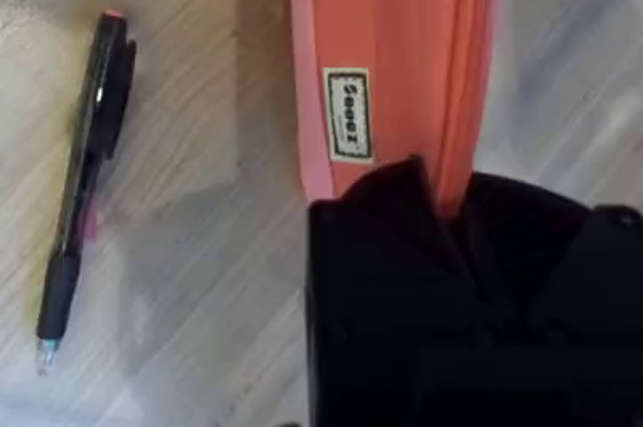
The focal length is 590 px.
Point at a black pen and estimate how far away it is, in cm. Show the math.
Location: (86, 193)
Edges: (49, 363), (121, 16)
Apparent size = √((121 - 49)² + (363 - 16)²) = 354 px
True size ≈ 14.0 cm
Depth = focal length · true size / apparent size = 590 · 14.0 / 354 = 23.3 cm
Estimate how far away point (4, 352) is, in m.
0.231
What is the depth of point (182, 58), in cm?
24.0
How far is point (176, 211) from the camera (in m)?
0.247
